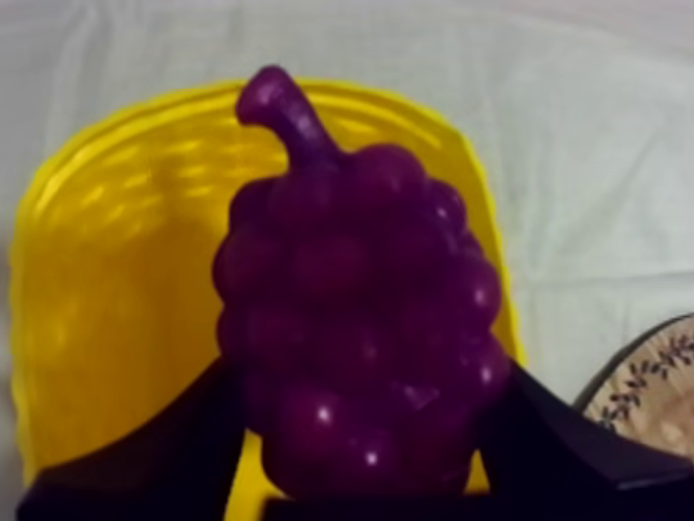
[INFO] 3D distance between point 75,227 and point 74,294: 0.031 metres.
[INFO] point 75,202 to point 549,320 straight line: 0.276 metres.
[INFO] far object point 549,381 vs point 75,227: Point 549,381.
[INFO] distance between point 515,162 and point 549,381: 0.145 metres.
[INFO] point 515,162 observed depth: 0.344 metres.
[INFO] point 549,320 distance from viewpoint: 0.319 metres.
